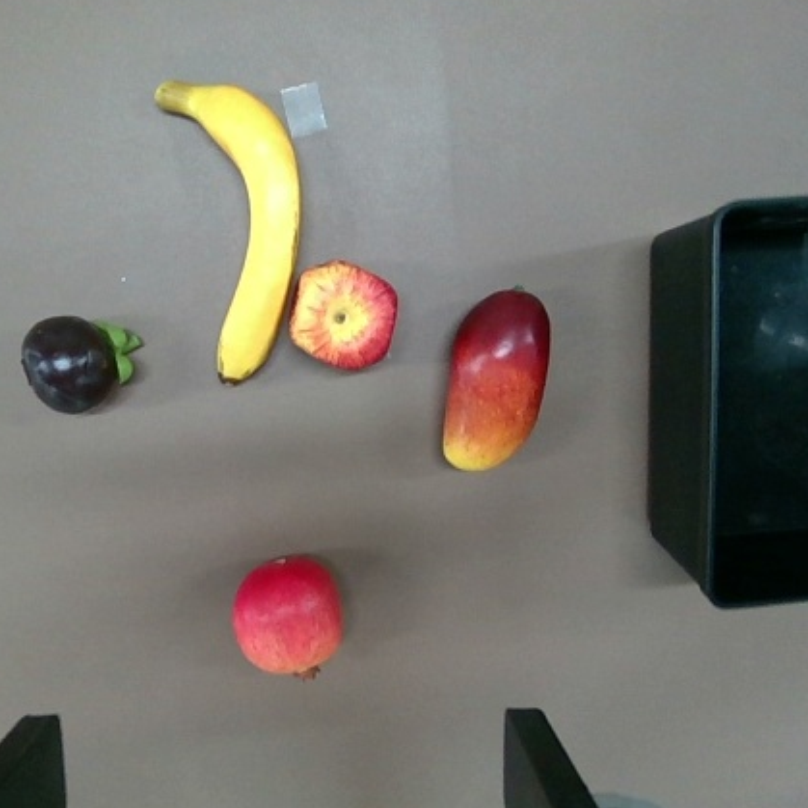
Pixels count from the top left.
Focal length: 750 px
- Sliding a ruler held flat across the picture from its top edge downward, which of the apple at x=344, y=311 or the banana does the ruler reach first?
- The banana.
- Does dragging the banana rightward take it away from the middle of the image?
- No.
